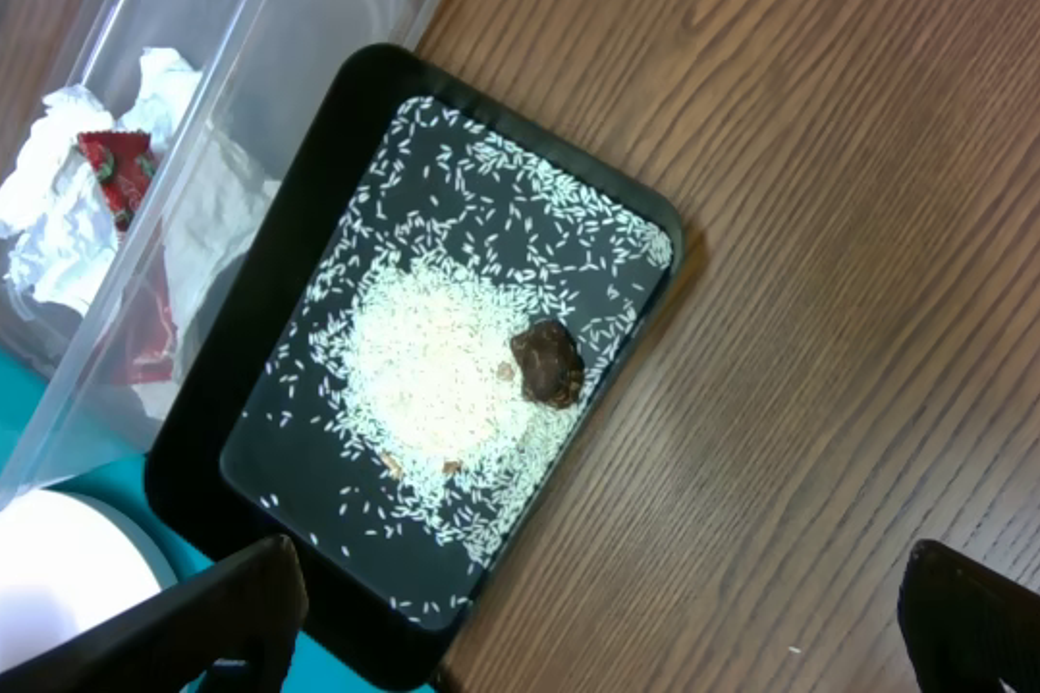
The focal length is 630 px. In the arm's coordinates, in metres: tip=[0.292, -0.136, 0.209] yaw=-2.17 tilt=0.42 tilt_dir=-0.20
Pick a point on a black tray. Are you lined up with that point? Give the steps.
Black tray: pixel (228, 425)
Going straight down, the gripper lands at: (676, 393)
Gap right in the image ≈ -0.253 m
Gap up in the image ≈ -0.025 m
Image right, in the arm's axes = (cos(yaw), sin(yaw)) = (cos(-2.17), sin(-2.17)) = (-0.564, -0.826)
Image up, in the arm's axes = (-sin(yaw), cos(yaw)) = (0.826, -0.564)
Move = gap right × image right + gap up × image up = -0.253 × (-0.564, -0.826) + (-0.025) × (0.826, -0.564) = (0.122, 0.223) m
New position = tip + move = (0.292, -0.136) + (0.122, 0.223) = (0.414, 0.087) m
Length of the move = √(0.122² + 0.223²) = 0.254 m
Lined up (within 0.02 m)? 0.254 ≥ 0.02, so no
